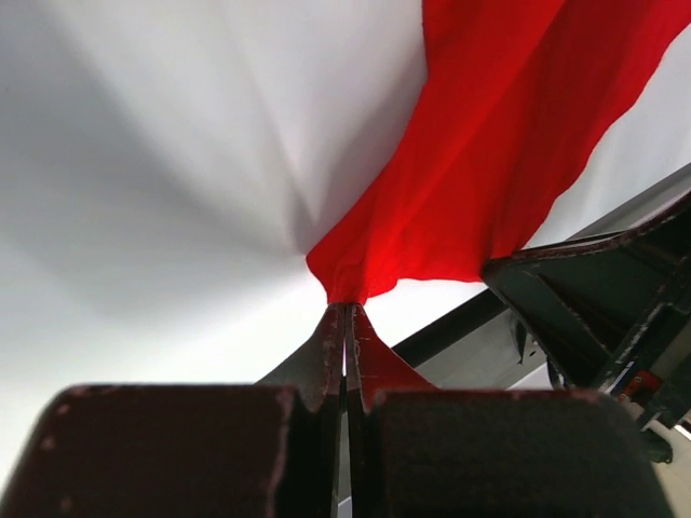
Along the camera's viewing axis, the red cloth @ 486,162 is 17.8 centimeters out.
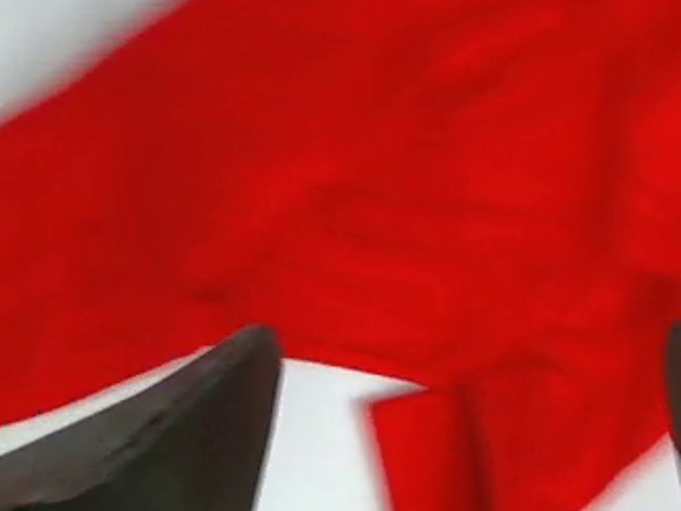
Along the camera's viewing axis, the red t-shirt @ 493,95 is 36.6 centimeters out.
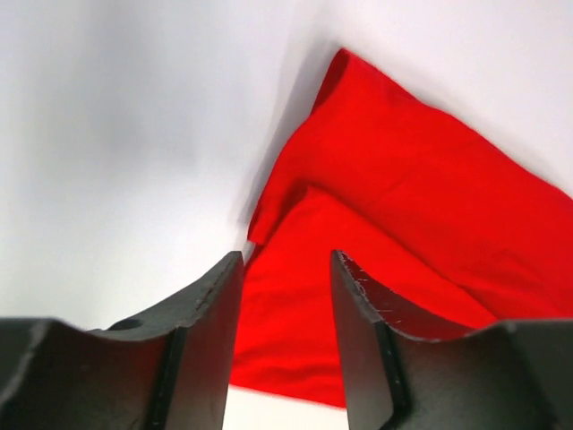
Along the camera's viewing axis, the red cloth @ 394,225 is 23.7 centimeters out.
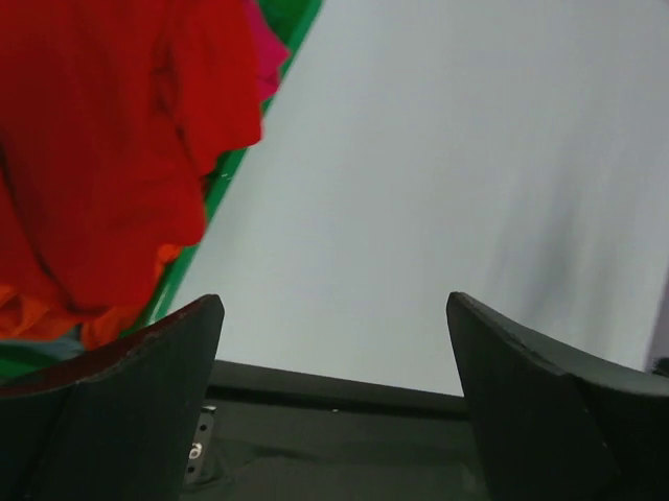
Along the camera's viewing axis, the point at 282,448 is 41.9 centimeters out.
